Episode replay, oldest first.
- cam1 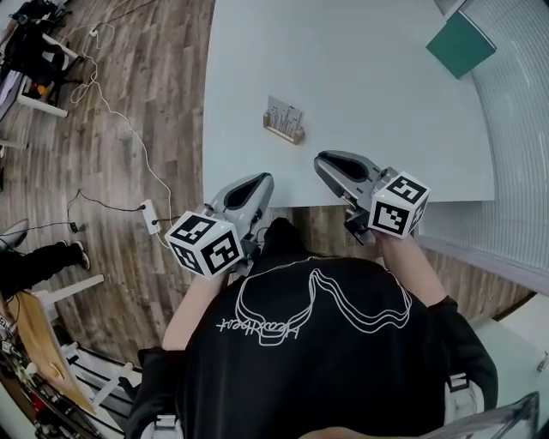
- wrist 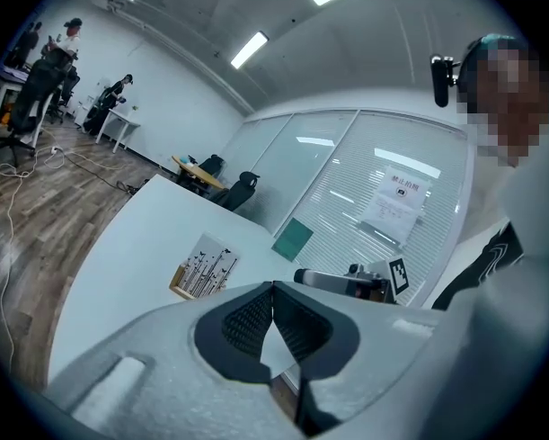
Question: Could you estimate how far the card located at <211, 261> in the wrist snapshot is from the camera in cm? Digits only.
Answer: 25.5

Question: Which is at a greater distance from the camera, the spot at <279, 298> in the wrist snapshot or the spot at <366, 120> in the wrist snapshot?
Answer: spot at <366, 120> in the wrist snapshot

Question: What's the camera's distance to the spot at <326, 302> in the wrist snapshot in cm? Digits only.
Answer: 7.1

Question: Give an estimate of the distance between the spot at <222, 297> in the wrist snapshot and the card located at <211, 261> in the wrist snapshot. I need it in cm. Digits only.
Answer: 20.8

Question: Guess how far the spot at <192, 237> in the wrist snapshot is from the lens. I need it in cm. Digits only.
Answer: 44.9

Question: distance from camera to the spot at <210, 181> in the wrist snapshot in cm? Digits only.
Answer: 195.3

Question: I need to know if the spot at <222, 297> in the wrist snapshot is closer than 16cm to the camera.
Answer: Yes.

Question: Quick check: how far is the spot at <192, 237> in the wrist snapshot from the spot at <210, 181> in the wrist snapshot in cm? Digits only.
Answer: 178.4

